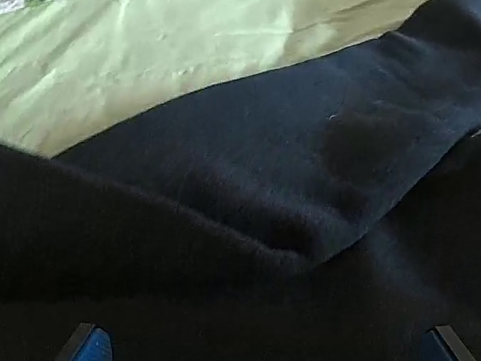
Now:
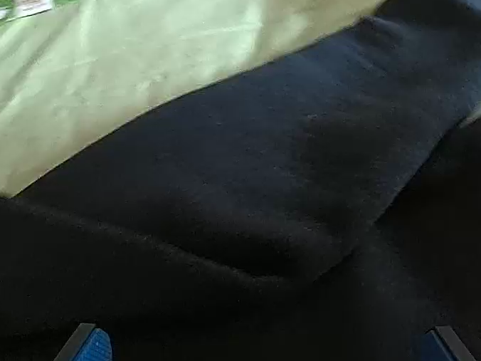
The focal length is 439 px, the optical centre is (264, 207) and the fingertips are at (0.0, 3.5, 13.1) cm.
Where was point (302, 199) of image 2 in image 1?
[320, 186]
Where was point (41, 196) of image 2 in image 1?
[73, 160]
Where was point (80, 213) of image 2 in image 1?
[111, 177]
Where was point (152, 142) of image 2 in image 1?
[183, 122]
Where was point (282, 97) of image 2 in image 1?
[307, 95]
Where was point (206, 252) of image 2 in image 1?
[229, 221]
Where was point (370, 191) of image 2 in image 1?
[385, 184]
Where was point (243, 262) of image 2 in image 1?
[263, 234]
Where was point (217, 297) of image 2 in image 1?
[235, 265]
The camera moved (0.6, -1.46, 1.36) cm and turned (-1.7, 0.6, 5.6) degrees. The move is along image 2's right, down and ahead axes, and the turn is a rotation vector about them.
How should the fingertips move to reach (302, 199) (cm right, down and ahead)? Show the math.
In image 1: (320, 186)
Lens distortion: small
Corrected for the turn = (320, 186) rotated by (1.7, -0.6, -5.6) degrees = (312, 168)
Disparity in y = 168 - 199 = -31 px
Pixels from centre = 168 - 207 = -39 px
Depth = (focal length × move down - pixels from centre × move ahead) / disparity = (439 × (-1.46) - (-39) × 1.36) / (-31) = (-640.94 - (-53.04)) / (-31) = -587.9 / (-31) = 19.0 cm
Right of the camera = (x - centre x) × depth / focal length = (302 - 264) × 19.0 / 439 = 1.6 cm
Down from the camera = (y - centre y) × depth / focal length = (199 - 207) × 19.0 / 439 = -0.3 cm
Offset = (right, down, depth) - fingertips = (1.6, -0.3, 19.0) - (0.0, 3.5, 13.1) = (1.6, -3.8, 5.9) cm
Would closing now pinch that exact spot? no
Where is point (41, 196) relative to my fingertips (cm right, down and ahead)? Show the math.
In image 1: (73, 160)
Lens distortion: significant, but it mostly cancels in the depth
Corrected for the turn = (73, 160) rotated by (1.7, -0.6, -5.6) degrees = (63, 166)
Disparity in y = 166 - 196 = -30 px
Pixels from centre = 166 - 207 = -41 px
Depth = (focal length × move down - pixels from centre × move ahead) / disparity = (439 × (-1.46) - (-41) × 1.36) / (-30) = (-640.94 - (-55.76)) / (-30) = -585.18 / (-30) = 19.5 cm
Right of the camera ≈ -10.9 cm
Down from the camera ≈ -0.5 cm
Offset = (right, down, depth) - fingertips = (-10.9, -0.5, 19.5) - (0.0, 3.5, 13.1) = (-10.9, -4.0, 6.4) cm
Would closing now pinch that exact spot? no
